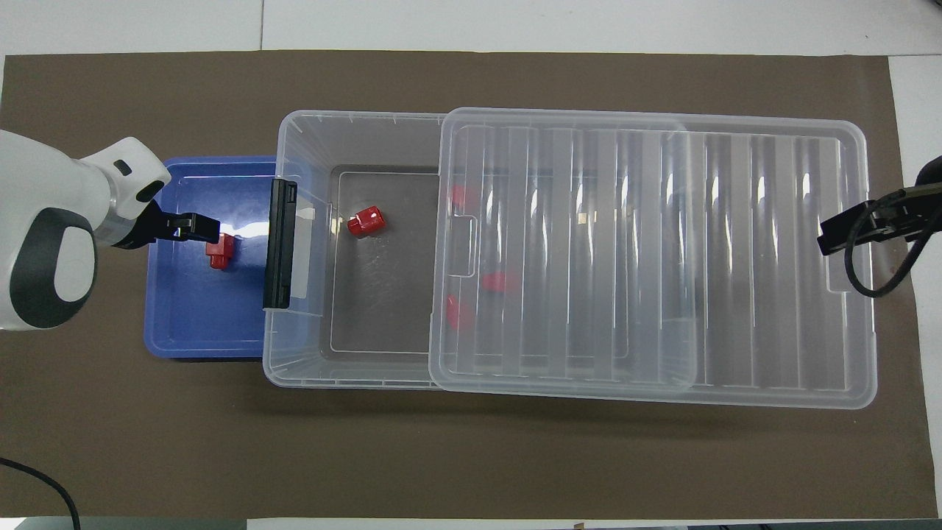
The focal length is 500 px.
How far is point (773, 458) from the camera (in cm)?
81.8
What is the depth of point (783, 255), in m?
0.673
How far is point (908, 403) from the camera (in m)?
0.833
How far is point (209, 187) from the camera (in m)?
0.873
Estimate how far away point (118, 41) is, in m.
0.913
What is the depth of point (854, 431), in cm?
82.0
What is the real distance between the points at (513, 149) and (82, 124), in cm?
77.1
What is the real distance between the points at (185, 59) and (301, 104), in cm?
23.1
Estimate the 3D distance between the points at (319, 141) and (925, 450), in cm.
112.2
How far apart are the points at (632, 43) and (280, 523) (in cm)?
101.1
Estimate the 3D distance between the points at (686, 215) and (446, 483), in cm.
55.2
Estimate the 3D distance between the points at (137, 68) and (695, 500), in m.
1.209
